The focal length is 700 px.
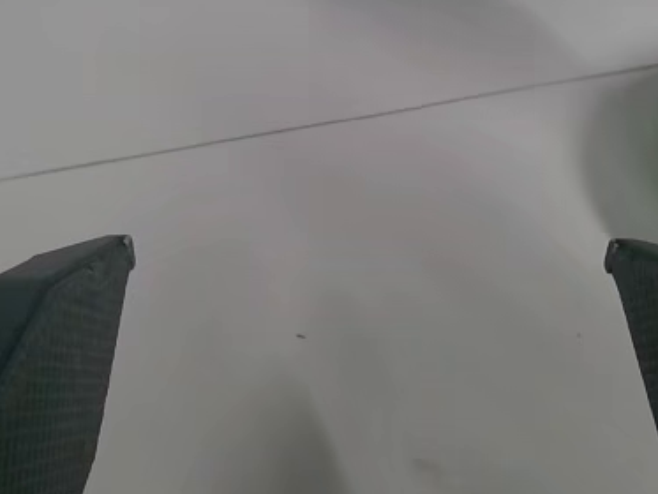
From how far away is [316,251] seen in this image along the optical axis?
0.203 metres

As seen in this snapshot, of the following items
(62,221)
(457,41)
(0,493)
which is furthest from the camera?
(457,41)

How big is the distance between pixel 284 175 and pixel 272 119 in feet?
0.105

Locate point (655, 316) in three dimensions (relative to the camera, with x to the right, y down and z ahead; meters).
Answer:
(0.043, 0.009, 0.093)

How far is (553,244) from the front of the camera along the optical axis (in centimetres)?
21.2

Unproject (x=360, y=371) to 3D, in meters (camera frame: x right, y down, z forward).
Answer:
(0.008, 0.030, 0.174)

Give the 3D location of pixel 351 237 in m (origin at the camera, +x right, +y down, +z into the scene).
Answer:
(0.007, -0.003, 0.208)

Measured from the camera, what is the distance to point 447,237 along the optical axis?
0.211 metres

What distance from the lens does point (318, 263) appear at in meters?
0.200

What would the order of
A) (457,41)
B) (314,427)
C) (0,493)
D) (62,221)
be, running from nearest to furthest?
(0,493) < (314,427) < (62,221) < (457,41)

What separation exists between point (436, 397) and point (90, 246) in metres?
0.102

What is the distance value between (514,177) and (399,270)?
0.204ft

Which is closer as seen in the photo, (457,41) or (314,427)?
(314,427)

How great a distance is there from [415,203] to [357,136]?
0.038 metres

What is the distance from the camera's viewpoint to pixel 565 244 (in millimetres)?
212

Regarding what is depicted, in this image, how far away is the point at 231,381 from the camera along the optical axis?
0.170m

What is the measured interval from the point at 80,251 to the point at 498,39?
0.835 feet

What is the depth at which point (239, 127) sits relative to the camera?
244 millimetres

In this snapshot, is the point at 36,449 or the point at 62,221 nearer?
the point at 36,449

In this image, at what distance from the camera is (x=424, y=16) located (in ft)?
1.029

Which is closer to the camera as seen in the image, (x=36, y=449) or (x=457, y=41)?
(x=36, y=449)

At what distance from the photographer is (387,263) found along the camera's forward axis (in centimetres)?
20.2

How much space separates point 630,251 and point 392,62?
0.200 metres
